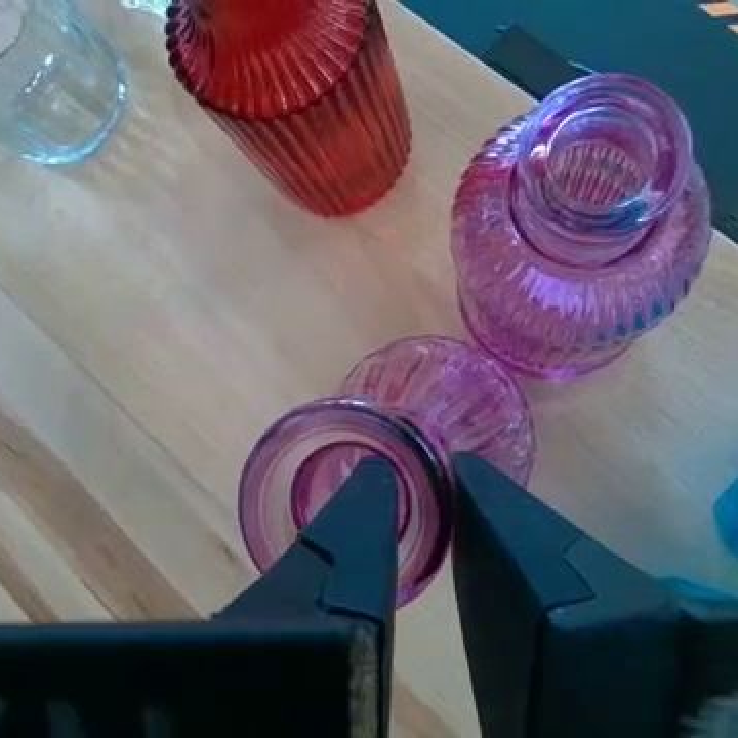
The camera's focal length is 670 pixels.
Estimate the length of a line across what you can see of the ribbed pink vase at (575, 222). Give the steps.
Actual span: about 5.9 cm
Opposite edges: (504, 127), (653, 326)
Span in pixels = sqrt((653 - 504)^2 + (326 - 127)^2) = 249 px
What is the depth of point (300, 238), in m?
0.262
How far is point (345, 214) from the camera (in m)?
0.256
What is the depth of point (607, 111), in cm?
13.5
